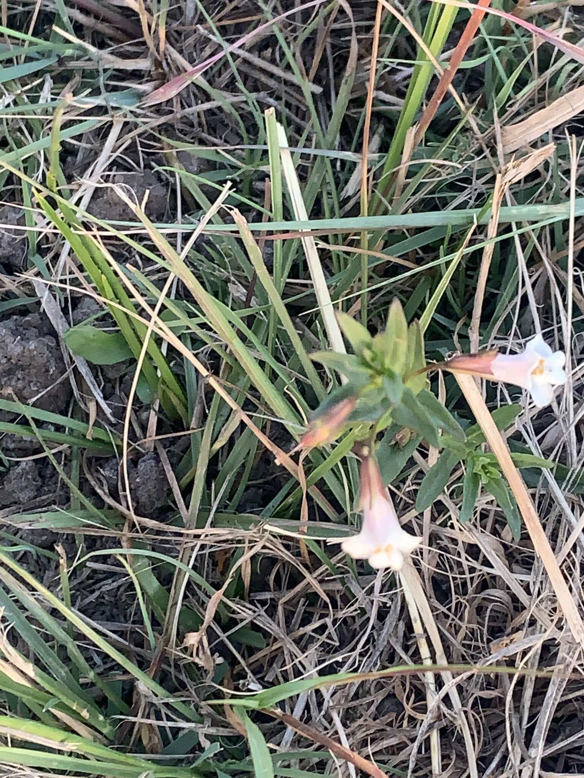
the slender flower tube at [518, 369] size along longest axis:
3 centimetres.
distance camera to the green leaf at [416, 358]:
26 centimetres.
depth order the slender flower tube at [518, 369] vs the bleached grass stalk at [311, 248] - farther:
The bleached grass stalk.
